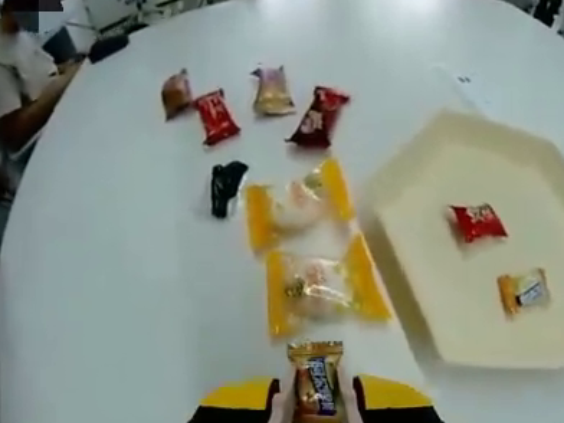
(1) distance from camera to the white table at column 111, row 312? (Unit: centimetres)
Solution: 18.9 centimetres.
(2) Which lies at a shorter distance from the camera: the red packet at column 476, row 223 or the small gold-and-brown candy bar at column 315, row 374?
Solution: The small gold-and-brown candy bar.
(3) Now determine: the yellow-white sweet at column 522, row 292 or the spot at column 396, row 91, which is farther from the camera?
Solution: The spot at column 396, row 91.
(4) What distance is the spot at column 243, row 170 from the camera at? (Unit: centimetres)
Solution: 23.9 centimetres.
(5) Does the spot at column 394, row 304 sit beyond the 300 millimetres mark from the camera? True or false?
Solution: False.
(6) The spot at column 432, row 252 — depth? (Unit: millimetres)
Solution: 179 millimetres.
